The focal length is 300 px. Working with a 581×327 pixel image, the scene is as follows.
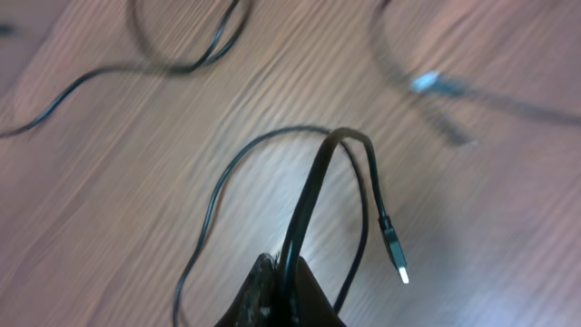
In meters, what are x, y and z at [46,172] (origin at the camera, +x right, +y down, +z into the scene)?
(-0.276, 0.011, 0.334)

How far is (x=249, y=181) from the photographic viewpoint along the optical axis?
0.295 meters

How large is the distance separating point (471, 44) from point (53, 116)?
1.500 feet

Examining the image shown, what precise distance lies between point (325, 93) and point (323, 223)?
0.128 m

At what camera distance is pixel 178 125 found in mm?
314

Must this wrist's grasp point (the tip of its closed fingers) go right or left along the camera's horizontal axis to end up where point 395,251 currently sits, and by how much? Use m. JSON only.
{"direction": "right", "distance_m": 0.098}

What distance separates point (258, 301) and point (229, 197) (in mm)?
239

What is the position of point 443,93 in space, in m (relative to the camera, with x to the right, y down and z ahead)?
(0.146, -0.065, 0.276)

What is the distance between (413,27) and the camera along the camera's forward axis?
0.287 m

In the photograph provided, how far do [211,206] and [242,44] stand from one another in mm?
173

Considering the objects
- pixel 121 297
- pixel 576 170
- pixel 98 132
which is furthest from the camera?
pixel 98 132

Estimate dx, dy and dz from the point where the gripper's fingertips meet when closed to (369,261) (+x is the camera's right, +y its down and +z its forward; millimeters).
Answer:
(74, 56, 175)

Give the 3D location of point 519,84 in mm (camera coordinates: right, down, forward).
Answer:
(212, -71, 266)

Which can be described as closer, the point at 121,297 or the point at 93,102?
the point at 121,297

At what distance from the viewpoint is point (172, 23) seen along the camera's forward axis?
0.329m

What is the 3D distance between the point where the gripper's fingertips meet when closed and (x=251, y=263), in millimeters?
204

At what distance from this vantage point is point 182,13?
0.329 metres

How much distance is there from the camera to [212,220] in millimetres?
296

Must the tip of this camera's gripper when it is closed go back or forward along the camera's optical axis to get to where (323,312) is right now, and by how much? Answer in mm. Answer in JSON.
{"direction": "back", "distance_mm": 35}

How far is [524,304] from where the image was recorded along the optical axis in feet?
0.808

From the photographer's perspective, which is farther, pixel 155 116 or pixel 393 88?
pixel 155 116

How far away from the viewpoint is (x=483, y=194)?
0.855 feet

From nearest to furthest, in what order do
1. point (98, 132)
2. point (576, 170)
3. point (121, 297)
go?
point (576, 170), point (121, 297), point (98, 132)

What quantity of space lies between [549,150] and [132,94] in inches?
16.32

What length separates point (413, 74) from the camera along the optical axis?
0.925 feet

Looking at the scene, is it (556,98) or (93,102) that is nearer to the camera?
(556,98)

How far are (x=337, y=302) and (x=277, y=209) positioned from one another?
0.101m
